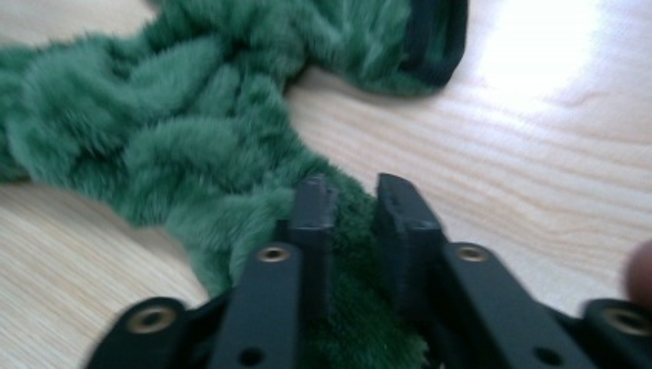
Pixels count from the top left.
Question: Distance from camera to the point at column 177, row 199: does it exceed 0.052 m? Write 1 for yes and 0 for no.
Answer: 1

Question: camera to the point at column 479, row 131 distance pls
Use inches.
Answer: Looks like 5.4 in.

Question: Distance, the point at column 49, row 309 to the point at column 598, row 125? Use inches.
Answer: Around 8.5 in.

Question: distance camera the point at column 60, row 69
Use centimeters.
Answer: About 11.8 cm from the camera.

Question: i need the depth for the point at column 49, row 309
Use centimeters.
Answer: It's roughly 11.0 cm from the lens.

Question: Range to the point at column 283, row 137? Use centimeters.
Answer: The depth is 10.7 cm.

